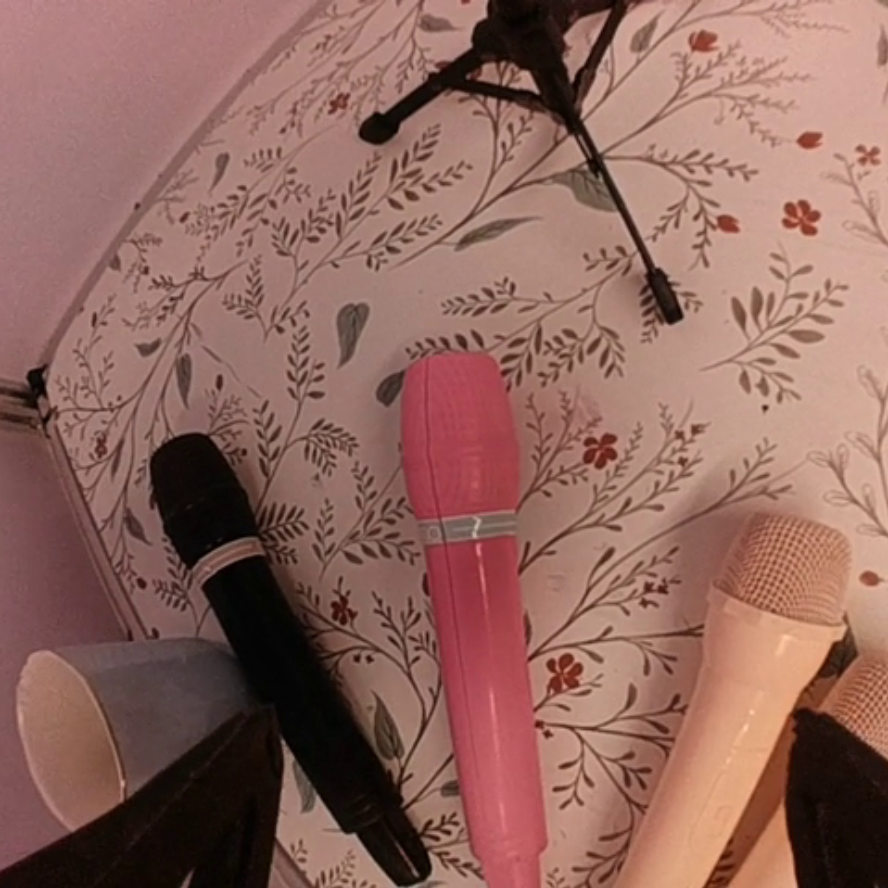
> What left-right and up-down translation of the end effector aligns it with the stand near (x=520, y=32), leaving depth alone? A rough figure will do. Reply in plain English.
Before approaching the stand near (x=520, y=32), the arm must first move 4 mm to the left and 134 mm up.
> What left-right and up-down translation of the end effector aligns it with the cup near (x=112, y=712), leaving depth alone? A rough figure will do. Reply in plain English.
Before approaching the cup near (x=112, y=712), the arm must first move 151 mm to the left and 81 mm down.
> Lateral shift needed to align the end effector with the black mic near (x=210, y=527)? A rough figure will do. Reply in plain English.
The left/right displacement of the black mic near (x=210, y=527) relative to the tool tip is 146 mm to the left.
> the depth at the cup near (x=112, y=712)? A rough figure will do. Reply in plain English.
The photo places the cup near (x=112, y=712) at a depth of 180 mm.
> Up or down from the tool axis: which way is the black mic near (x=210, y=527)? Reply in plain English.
In gripper coordinates, the vertical direction toward the black mic near (x=210, y=527) is down.
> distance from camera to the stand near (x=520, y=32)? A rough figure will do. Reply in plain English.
In this image, the depth of the stand near (x=520, y=32) is roughly 197 mm.
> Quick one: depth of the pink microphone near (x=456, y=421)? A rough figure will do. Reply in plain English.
The range from the camera to the pink microphone near (x=456, y=421) is 223 mm.
